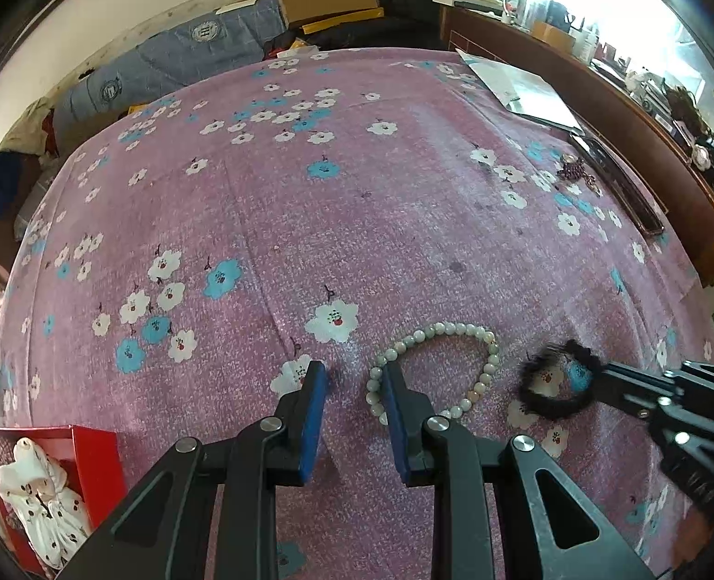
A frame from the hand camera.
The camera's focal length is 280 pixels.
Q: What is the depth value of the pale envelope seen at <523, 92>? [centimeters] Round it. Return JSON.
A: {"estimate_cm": 27}
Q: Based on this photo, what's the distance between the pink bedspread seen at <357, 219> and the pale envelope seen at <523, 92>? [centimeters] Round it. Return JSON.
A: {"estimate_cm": 35}
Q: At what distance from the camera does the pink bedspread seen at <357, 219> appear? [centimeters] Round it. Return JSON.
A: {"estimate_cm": 17}
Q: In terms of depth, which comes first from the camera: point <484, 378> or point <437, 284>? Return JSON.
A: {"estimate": "point <484, 378>"}
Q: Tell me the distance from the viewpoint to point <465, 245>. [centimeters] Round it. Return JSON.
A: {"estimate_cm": 16}
